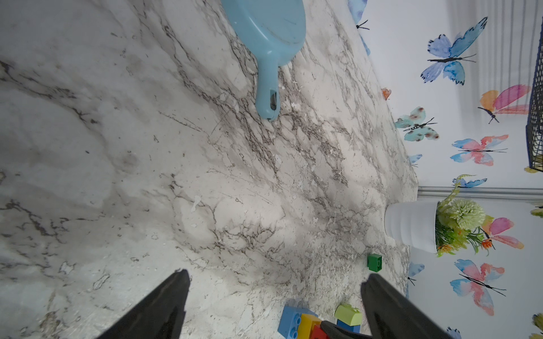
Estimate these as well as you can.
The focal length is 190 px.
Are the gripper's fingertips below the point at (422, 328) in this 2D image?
No.
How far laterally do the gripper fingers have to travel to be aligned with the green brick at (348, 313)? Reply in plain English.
Best guess: 137 mm to the right.
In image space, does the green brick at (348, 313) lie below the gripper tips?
Yes.
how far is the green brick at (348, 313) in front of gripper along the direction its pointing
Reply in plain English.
Around 142 mm forward.
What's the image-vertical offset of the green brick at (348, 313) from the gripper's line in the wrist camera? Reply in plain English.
That's 289 mm down, gripper frame.
